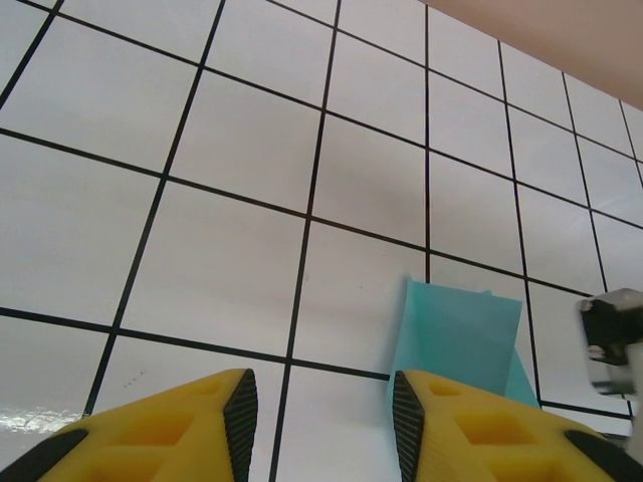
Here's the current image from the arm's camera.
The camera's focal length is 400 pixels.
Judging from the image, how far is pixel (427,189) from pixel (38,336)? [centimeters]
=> 28.6
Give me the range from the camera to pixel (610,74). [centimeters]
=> 50.9
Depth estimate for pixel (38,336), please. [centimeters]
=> 20.1
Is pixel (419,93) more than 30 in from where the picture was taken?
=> No.
